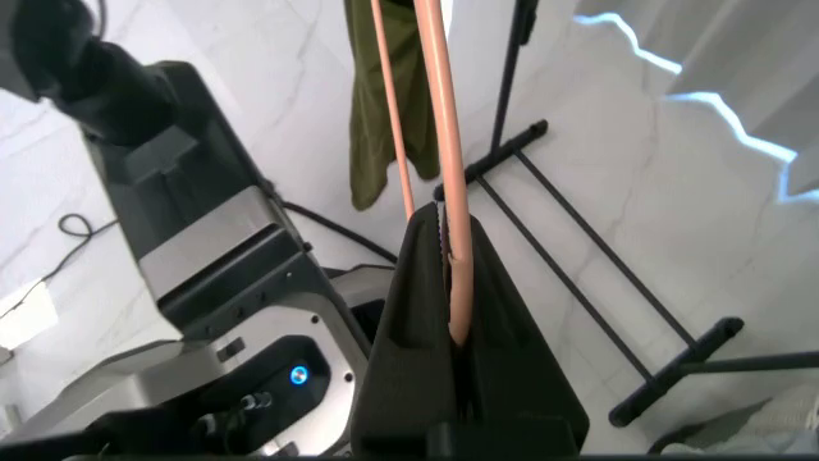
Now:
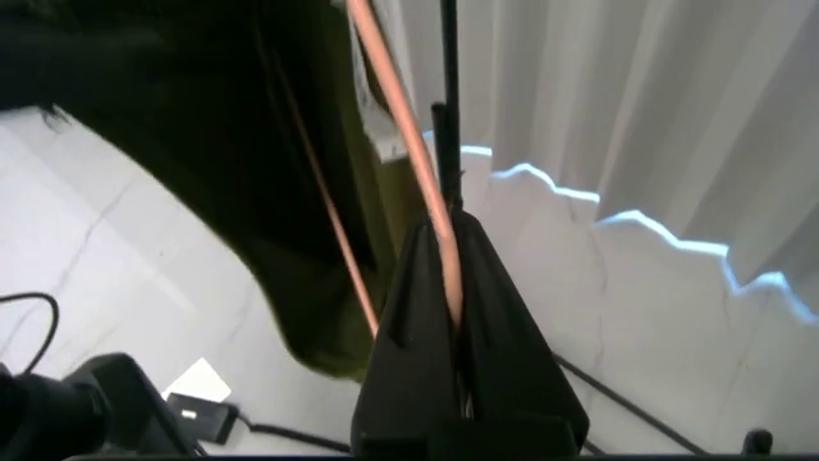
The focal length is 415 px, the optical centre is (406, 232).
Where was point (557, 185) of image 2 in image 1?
[640, 46]
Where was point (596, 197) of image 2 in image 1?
[678, 69]
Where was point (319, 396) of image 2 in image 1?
[347, 193]
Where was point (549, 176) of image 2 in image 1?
[635, 34]
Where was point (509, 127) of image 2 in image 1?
out of view
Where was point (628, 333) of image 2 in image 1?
[653, 211]
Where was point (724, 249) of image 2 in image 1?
[791, 155]
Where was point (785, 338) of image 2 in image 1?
[806, 253]
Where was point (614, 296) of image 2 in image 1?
[654, 174]
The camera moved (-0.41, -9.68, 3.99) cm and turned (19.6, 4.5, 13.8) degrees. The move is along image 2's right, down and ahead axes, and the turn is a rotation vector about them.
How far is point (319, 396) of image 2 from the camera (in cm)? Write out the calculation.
In image 1: (347, 193)
Lens distortion: small
Corrected for the turn = (347, 193) rotated by (-19.6, -4.5, -13.8) degrees = (320, 357)
Disparity in y = 357 - 396 = -39 px
Pixels from centre = 357 - 232 = 125 px
Depth = (focal length * move down - pixels from centre * move ahead) / disparity = (415 * (-9.68) - 125 * 3.99) / (-39) = (-4017.2 - 498.75) / (-39) = -4515.95 / (-39) = 115.8 cm
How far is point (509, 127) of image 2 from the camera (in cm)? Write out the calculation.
In image 1: out of view, so can't triangulate
Depth by eye ~ 144.7 cm
